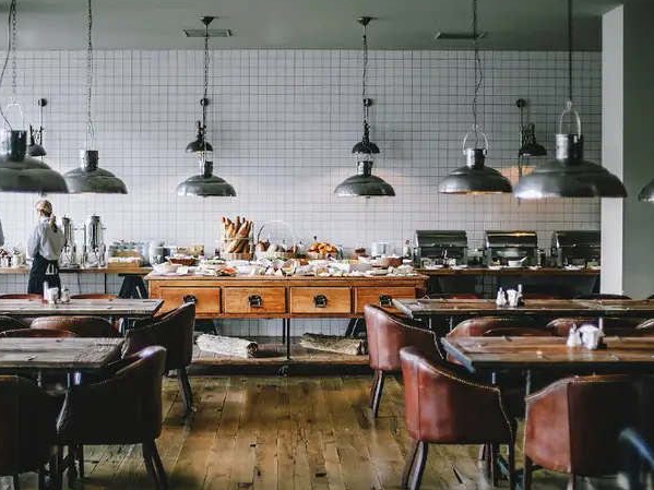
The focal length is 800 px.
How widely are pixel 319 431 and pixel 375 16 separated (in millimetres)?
4658

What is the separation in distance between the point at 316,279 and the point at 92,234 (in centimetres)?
342

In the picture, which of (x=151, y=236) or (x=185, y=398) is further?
(x=151, y=236)

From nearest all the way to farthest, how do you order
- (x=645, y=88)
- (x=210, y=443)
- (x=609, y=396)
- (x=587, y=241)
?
(x=609, y=396) → (x=210, y=443) → (x=645, y=88) → (x=587, y=241)

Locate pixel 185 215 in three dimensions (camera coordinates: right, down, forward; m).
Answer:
(-1.82, -0.38, 10.22)

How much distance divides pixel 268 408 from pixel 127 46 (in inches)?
217

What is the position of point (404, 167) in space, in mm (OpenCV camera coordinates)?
(997, -997, 10327)

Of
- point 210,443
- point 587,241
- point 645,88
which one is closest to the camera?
point 210,443

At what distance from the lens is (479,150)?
6210mm

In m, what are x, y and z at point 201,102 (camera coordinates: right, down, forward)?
(-1.60, -1.82, 10.16)

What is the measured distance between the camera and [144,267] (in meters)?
9.27

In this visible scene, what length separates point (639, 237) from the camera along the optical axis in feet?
25.4

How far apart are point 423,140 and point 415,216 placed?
984 millimetres

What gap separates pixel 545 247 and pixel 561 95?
197 cm

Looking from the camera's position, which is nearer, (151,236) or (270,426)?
(270,426)

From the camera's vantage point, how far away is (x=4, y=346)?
4469mm

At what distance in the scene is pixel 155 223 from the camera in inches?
402

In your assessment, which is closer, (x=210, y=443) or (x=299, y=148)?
(x=210, y=443)

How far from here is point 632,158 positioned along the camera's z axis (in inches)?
304

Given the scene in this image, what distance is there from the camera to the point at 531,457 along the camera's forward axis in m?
3.86

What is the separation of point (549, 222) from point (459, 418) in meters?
6.84

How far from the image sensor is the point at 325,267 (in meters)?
8.18

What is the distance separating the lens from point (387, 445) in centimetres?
537
